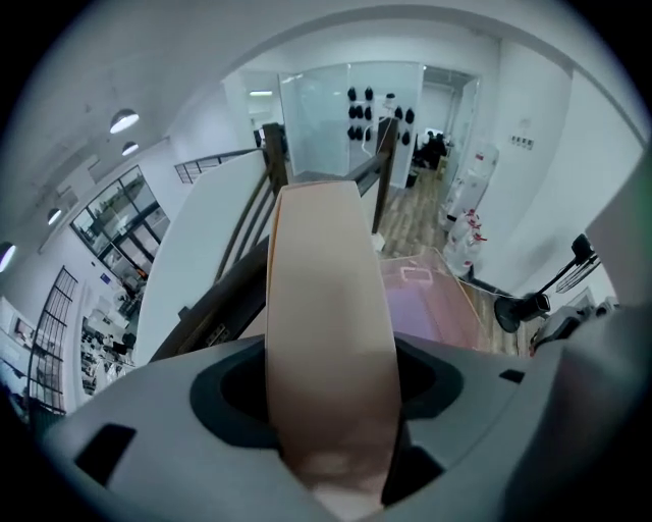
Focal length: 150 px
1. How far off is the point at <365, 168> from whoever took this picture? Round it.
0.7 m
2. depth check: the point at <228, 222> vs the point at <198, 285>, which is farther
the point at <228, 222>
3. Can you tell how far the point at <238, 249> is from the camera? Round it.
1.7 m
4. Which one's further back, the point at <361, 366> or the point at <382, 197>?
the point at <382, 197>
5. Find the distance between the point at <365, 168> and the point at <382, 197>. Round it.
0.8 m
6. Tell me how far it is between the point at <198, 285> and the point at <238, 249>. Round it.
0.6 m
